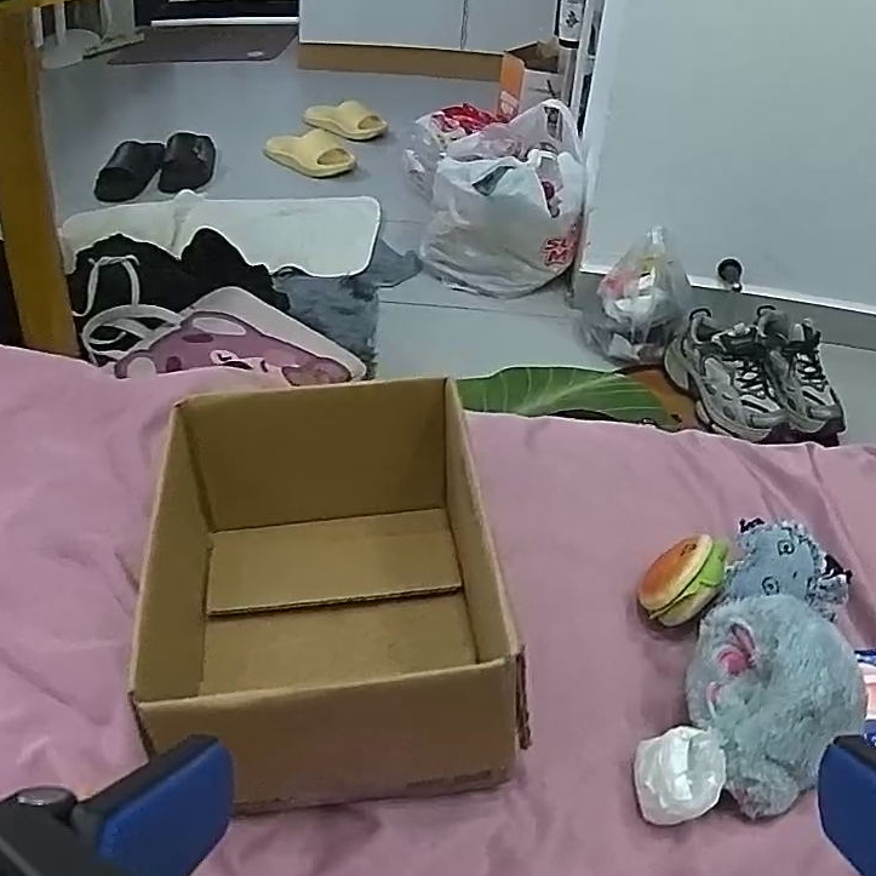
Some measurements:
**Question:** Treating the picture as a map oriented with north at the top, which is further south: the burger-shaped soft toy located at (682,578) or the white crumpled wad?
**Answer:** the white crumpled wad

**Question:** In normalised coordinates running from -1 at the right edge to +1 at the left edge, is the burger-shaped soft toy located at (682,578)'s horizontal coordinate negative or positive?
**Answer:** negative

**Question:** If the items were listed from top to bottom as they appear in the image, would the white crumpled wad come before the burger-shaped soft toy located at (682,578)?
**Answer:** no

